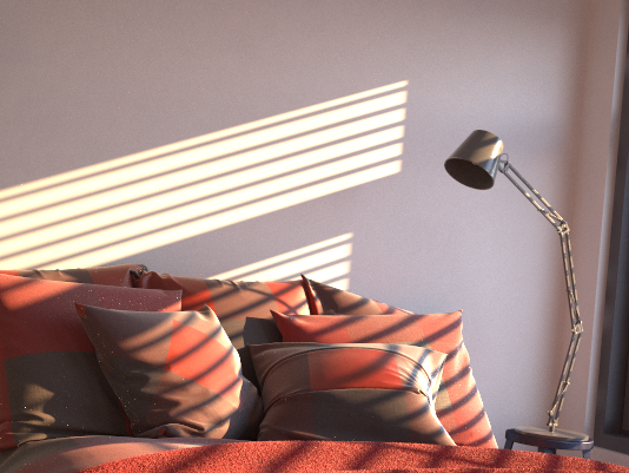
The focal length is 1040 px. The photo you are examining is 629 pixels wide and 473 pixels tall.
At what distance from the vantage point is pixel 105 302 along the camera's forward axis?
3291mm

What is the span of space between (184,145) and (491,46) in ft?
4.73

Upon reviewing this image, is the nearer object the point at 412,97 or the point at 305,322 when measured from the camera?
the point at 305,322

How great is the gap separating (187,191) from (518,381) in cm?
171

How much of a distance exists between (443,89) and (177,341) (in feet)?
6.08

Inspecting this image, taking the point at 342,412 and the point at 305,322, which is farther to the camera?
the point at 305,322

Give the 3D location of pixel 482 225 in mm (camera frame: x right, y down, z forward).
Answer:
(709, -42, 4527)

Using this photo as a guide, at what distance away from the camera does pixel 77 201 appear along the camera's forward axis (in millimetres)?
3788

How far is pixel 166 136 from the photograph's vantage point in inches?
155

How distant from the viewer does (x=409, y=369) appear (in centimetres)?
329

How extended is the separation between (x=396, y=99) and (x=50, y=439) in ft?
6.97

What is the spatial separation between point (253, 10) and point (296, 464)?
2.26m

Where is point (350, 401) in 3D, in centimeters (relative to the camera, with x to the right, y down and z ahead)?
(11, 49, 309)

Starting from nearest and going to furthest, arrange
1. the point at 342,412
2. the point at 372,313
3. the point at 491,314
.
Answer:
the point at 342,412, the point at 372,313, the point at 491,314

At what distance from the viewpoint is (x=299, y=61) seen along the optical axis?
4.17 m

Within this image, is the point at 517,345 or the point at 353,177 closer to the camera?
the point at 353,177

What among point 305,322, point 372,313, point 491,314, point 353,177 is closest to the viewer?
point 305,322

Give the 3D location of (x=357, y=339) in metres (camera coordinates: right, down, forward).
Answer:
(0.15, 0.35, 3.61)

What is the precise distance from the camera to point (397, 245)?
435 centimetres

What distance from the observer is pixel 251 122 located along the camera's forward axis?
408cm

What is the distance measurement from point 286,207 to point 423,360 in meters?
0.99

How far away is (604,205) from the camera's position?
456 cm

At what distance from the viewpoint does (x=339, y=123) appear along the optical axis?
4.24 m
